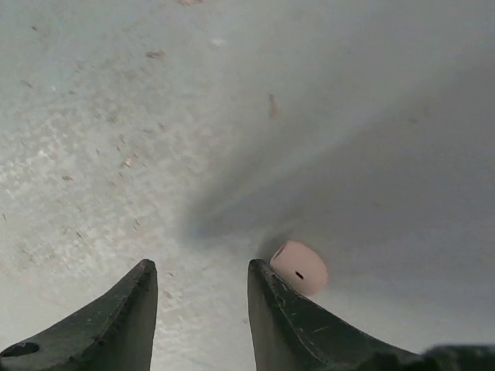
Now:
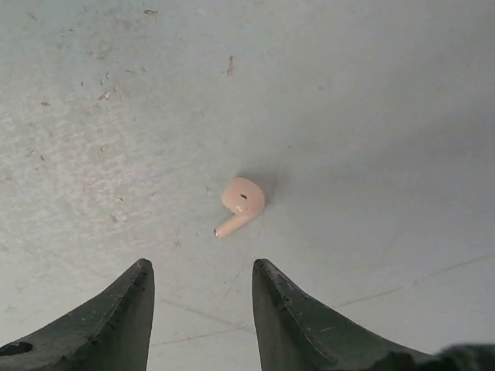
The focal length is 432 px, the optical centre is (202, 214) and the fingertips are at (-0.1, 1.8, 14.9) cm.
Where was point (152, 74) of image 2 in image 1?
[173, 131]
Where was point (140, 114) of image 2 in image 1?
[170, 180]
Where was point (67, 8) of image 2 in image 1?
[60, 68]
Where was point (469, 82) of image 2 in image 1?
out of view
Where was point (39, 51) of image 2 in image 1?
[45, 122]
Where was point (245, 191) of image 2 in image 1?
[300, 268]
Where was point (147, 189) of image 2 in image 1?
[197, 263]
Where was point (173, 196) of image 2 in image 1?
[229, 270]
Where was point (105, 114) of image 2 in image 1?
[131, 183]
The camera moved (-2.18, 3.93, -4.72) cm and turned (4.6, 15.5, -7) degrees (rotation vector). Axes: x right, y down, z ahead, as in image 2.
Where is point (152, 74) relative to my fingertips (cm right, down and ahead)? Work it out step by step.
In image 1: (173, 131)
Lens distortion: small
With the camera's turn undone = (173, 131) rotated by (-4.6, -15.5, 7) degrees = (61, 153)
Disparity in x = 61 - 152 = -91 px
Pixels from centre = 61 - 202 = -141 px
Depth = (focal length * move right - pixels from centre * move ahead) / disparity = (432 * (-2.18) - (-141) * (-4.72)) / (-91) = (-941.76 - 665.52) / (-91) = -1607.28 / (-91) = 17.7 cm
Right of the camera = (x - centre x) * depth / focal length = (152 - 202) * 17.7 / 432 = -2.0 cm
Down from the camera = (y - centre y) * depth / focal length = (74 - 214) * 17.7 / 432 = -5.7 cm
From the fingertips = (right, down, depth) - fingertips = (-2.0, -5.7, 17.7) - (-0.1, 1.8, 14.9) = (-1.9, -7.5, 2.8) cm
Is that point where the fingertips would close? no
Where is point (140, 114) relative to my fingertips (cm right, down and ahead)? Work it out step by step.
In image 1: (170, 180)
Lens distortion: small
With the camera's turn undone = (170, 180) rotated by (-4.6, -15.5, 7) degrees = (50, 203)
Disparity in x = 50 - 140 = -90 px
Pixels from centre = 50 - 202 = -152 px
Depth = (focal length * move right - pixels from centre * move ahead) / disparity = (432 * (-2.18) - (-152) * (-4.72)) / (-90) = (-941.76 - 717.44) / (-90) = -1659.2 / (-90) = 18.4 cm
Right of the camera = (x - centre x) * depth / focal length = (140 - 202) * 18.4 / 432 = -2.6 cm
Down from the camera = (y - centre y) * depth / focal length = (114 - 214) * 18.4 / 432 = -4.3 cm
From the fingertips = (right, down, depth) - fingertips = (-2.6, -4.3, 18.4) - (-0.1, 1.8, 14.9) = (-2.5, -6.1, 3.5) cm
Is that point where the fingertips would close? no
